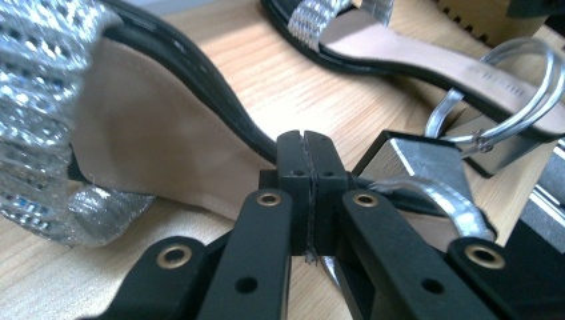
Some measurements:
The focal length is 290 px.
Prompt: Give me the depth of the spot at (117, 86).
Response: 0.093m

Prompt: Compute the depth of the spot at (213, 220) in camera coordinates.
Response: 0.150m

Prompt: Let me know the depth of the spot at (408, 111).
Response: 0.235m

